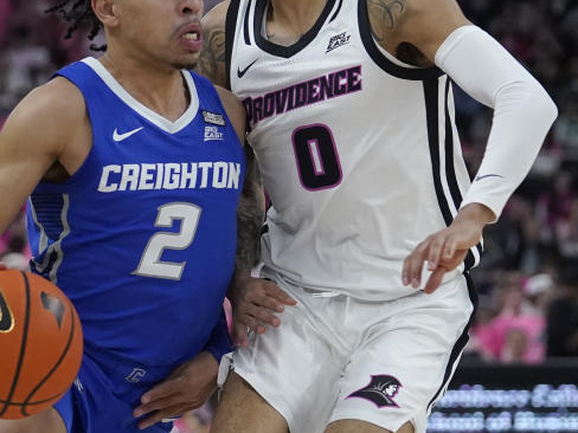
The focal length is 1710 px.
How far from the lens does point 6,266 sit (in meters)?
4.49

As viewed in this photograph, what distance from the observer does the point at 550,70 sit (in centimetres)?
1888

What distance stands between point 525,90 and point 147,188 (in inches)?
43.2

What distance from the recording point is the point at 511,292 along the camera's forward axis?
13348mm

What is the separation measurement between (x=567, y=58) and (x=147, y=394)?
1502 centimetres

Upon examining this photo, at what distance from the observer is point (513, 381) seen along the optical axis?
1225 cm

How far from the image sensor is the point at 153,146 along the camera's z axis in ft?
16.0

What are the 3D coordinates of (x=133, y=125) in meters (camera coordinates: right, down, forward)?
(-0.45, -0.26, 4.89)

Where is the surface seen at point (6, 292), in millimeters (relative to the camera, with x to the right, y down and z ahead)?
(-727, 197, 4374)

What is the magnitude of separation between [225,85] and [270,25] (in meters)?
0.24

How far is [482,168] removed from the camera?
4716 mm

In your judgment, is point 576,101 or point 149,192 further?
point 576,101

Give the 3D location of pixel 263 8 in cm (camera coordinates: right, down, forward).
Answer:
(-8, -64, 526)

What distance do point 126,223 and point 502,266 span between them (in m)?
11.5

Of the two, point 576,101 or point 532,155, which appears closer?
point 532,155

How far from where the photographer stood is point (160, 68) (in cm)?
498

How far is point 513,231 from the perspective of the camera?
16.4 m

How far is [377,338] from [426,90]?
2.43 feet

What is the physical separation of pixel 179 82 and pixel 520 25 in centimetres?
1517

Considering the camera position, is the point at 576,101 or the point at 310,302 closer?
the point at 310,302

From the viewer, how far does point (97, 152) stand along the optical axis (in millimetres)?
4793
